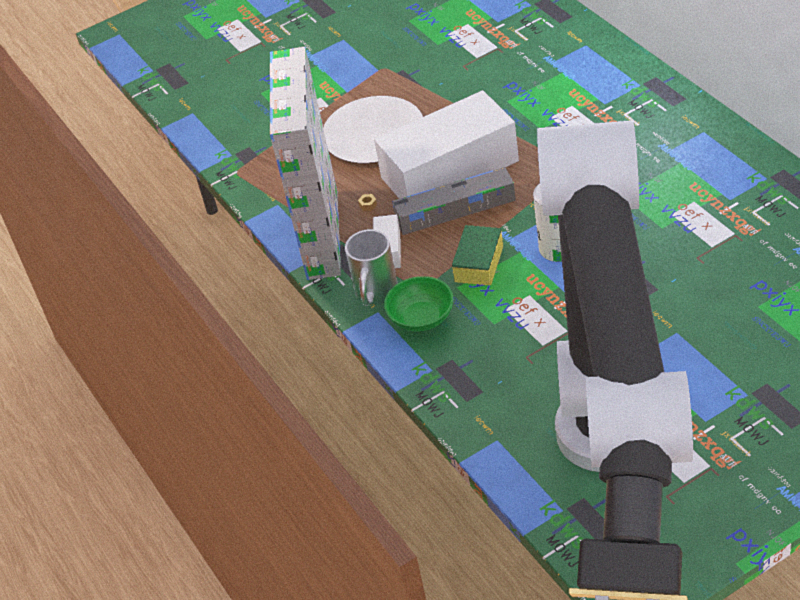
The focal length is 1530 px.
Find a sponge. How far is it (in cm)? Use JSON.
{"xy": [477, 255], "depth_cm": 234.8}
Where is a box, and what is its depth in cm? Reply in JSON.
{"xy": [447, 146], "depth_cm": 246.6}
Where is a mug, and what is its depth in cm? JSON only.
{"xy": [371, 266], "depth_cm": 230.2}
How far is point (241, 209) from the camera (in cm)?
255.8
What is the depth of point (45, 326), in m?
3.451
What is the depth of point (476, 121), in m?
2.500
